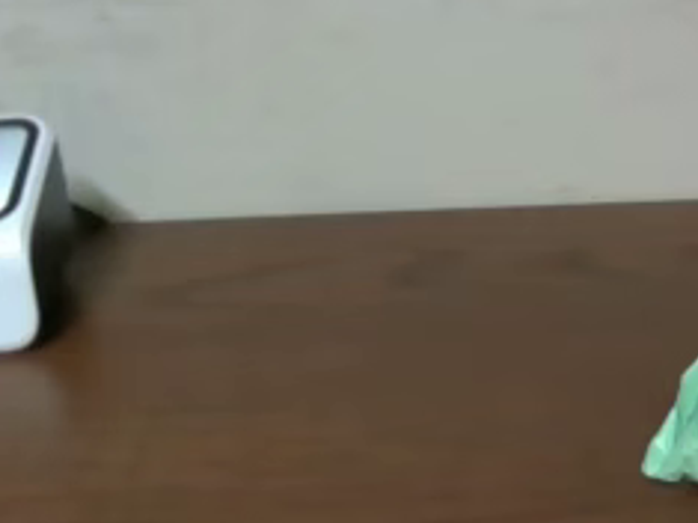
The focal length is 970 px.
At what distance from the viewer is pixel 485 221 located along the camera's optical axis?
599 mm

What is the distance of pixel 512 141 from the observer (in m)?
0.597

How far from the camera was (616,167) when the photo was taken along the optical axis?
0.601 metres

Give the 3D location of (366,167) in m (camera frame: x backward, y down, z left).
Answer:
(-0.607, -0.057, -0.012)

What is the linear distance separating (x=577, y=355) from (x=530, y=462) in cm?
8.7

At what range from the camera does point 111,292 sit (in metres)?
0.542

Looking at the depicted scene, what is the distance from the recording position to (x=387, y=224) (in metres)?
0.603

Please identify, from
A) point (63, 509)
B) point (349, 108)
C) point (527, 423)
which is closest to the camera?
point (63, 509)

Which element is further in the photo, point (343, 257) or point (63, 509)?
point (343, 257)

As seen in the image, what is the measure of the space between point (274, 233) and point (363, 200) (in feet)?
0.199

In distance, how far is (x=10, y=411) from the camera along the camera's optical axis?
44.1cm

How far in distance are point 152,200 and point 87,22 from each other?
0.113 metres

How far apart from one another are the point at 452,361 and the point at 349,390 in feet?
0.177

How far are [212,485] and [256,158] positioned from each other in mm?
273

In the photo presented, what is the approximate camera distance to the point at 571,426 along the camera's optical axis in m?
0.402

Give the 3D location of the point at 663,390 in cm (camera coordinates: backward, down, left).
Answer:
(-42.1, 5.7, -14.0)

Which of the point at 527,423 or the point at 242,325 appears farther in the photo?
the point at 242,325

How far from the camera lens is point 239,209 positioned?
62.3 cm

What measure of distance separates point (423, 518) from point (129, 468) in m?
0.127

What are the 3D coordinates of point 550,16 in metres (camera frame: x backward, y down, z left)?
(-0.564, -0.138, -0.116)

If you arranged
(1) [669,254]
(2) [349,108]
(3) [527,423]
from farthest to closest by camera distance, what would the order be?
(2) [349,108]
(1) [669,254]
(3) [527,423]

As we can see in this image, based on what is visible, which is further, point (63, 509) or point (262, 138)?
point (262, 138)

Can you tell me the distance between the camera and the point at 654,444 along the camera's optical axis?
1.175 feet
